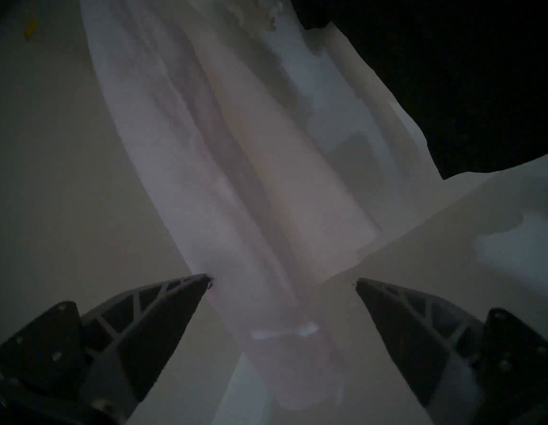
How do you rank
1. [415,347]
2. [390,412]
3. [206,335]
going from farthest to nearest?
[206,335], [390,412], [415,347]

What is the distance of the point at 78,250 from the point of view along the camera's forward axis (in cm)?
34.0

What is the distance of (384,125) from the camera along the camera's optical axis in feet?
1.68

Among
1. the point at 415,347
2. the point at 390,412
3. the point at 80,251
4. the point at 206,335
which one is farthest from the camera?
the point at 206,335

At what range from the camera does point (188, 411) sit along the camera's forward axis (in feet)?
1.09

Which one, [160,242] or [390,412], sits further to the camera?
[160,242]

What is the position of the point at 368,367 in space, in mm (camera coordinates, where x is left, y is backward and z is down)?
(-136, -304, 225)

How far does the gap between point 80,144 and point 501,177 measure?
99.8 centimetres

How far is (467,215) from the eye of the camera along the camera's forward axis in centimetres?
46.2

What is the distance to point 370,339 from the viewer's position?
0.35 meters

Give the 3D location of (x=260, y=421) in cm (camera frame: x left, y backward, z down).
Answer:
(2.4, -32.5, 33.9)

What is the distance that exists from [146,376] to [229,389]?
0.47m

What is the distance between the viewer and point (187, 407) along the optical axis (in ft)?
1.10

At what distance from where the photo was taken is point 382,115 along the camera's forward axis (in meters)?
0.51

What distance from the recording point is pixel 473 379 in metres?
0.04

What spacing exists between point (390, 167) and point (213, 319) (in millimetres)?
544

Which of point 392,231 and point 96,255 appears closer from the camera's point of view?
point 96,255

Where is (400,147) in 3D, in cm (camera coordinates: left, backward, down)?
(-29.7, -51.4, -15.4)

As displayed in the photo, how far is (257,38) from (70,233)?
1.904 ft

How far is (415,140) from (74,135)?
0.77 metres

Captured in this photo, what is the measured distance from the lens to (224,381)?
0.43 m

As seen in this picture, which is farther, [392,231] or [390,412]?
[392,231]

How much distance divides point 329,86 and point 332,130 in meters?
0.11
